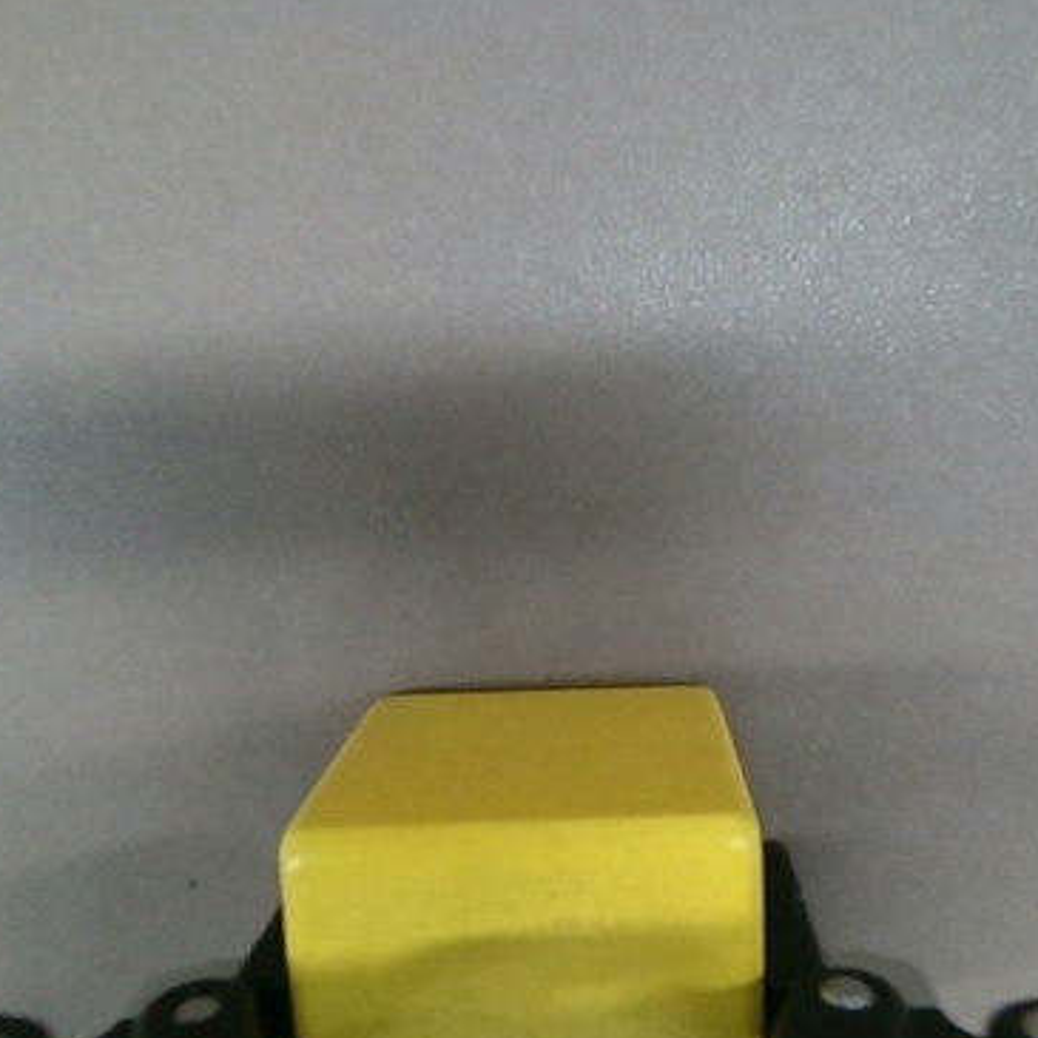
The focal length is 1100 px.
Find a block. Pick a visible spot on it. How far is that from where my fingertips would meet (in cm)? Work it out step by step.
Where the fingertips would meet: pixel (551, 894), depth: about 16.4 cm
Block: pixel (524, 871), depth: about 11.5 cm
Forward = object depth - fingertip depth = 11.5 - 16.4 = -4.9 cm
Right of the fingertips: about 0.0 cm
Down from the fingertips: about -2.0 cm
Total distance = sqrt(forward^2 + right^2 + down^2) = sqrt((-4.9)^2 + 0.0^2 + (-2.0)^2) = 5.3 cm
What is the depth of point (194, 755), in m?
0.162
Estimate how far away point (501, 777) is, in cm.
12.7
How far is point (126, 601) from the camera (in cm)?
16.0
